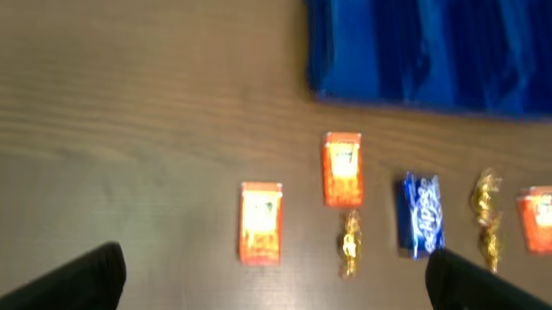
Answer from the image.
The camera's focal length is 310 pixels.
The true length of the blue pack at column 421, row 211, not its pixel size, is 8cm.
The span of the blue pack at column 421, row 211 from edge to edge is 4cm.
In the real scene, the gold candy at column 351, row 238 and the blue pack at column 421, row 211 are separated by 7cm, point to point.
